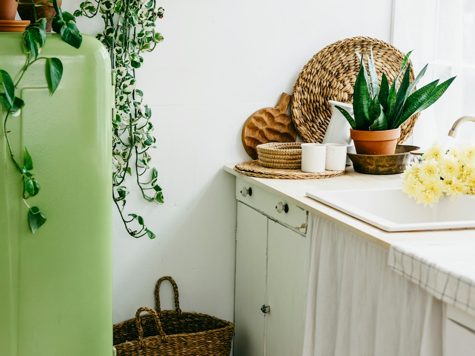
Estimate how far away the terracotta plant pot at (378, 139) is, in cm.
227.7
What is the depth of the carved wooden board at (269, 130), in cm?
254.1
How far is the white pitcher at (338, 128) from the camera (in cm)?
239.6
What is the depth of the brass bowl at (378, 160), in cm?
229.3
